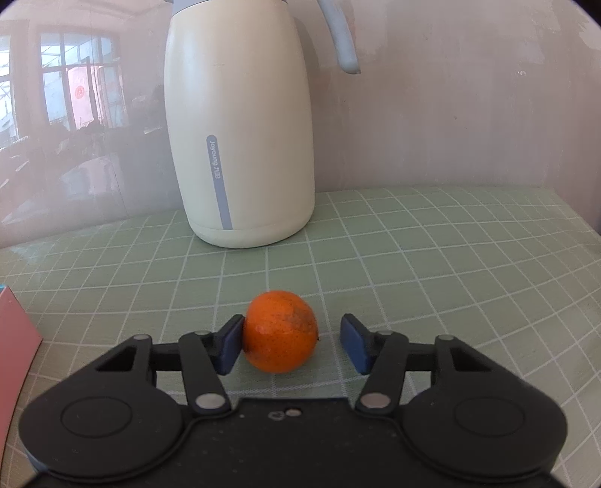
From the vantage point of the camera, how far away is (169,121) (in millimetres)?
200

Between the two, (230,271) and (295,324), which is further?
(230,271)

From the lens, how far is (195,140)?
18.9cm

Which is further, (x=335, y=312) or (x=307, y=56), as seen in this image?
(x=307, y=56)

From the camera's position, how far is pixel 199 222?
9.26 inches

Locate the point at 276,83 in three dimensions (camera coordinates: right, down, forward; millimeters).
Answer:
(-13, -125, 177)

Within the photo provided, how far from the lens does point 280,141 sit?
200 mm

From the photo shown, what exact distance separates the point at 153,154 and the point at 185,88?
0.533ft

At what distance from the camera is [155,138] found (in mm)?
293

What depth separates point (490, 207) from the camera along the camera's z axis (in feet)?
0.921

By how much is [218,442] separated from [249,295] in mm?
153

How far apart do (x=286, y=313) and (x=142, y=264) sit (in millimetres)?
175

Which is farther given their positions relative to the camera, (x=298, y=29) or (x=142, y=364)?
(x=298, y=29)

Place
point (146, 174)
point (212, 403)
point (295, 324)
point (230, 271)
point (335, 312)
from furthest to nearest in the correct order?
point (146, 174), point (230, 271), point (335, 312), point (295, 324), point (212, 403)

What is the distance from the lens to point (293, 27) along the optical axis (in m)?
0.168

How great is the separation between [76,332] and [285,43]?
276 millimetres

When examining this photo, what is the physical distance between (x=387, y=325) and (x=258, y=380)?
85 millimetres

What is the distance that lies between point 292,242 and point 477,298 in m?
0.160

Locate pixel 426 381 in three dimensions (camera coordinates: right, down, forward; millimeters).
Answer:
(70, 67, 126)

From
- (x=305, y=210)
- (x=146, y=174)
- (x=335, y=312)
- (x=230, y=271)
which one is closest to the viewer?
(x=335, y=312)

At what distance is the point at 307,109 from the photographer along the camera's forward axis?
0.210 metres

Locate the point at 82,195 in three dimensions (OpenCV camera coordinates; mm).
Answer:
(-310, -88, 317)

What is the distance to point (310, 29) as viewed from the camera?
0.235 metres
